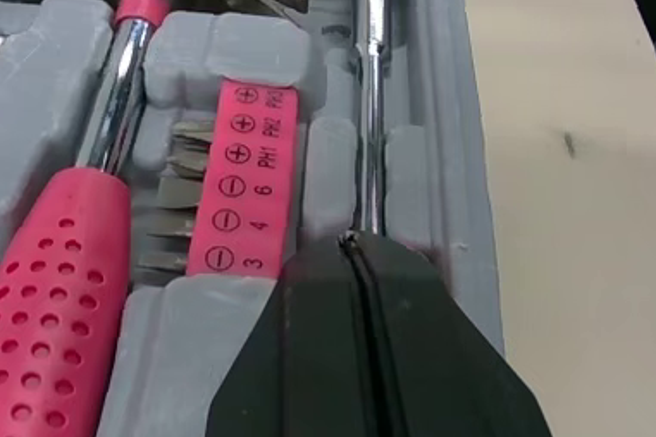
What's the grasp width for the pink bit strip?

0.015 m

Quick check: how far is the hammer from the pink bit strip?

0.033 m

